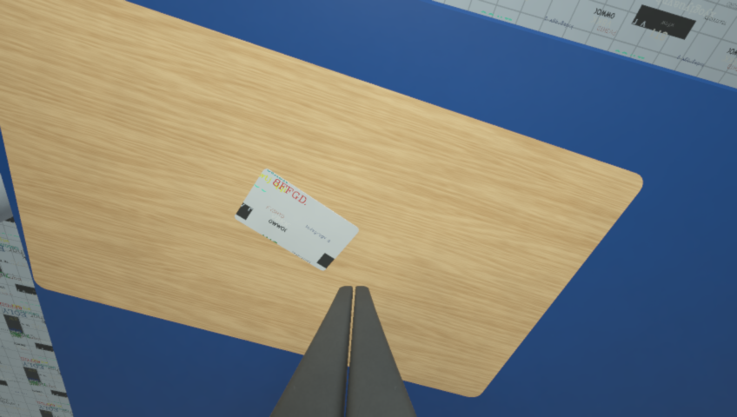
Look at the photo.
- So how far away from us is pixel x=91, y=217 in this picture? Round it.
- ~0.28 meters
- In this image, which is closer: pixel x=320, y=150 or pixel x=236, y=329?
- pixel x=320, y=150
- Pixel x=575, y=212 is how far from the camera? Round it.
- ~0.25 meters
- Do you think pixel x=106, y=328 or the card at x=295, y=221 is closer to the camera?
- the card at x=295, y=221
- So how far away from us is pixel x=298, y=109 in this picture? Round it.
- ~0.23 meters
